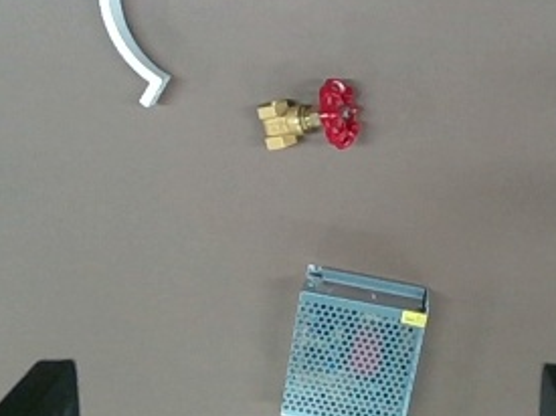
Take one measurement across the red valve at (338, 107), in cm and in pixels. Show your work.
Actual size ≈ 5.0 cm
Edges: (338, 79), (338, 148)
Size in pixels = 148 - 79 = 69 px
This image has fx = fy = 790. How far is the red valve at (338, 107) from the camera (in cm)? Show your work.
Depth = focal length · actual size / size in pixels = 790 · 5.0 / 69 = 57.2 cm
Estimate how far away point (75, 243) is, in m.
0.645
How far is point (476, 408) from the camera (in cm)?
64.8
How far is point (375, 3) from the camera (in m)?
0.592
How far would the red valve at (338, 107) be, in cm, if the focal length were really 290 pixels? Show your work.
Depth = focal length · actual size / size in pixels = 290 · 5.0 / 69 = 21.0 cm
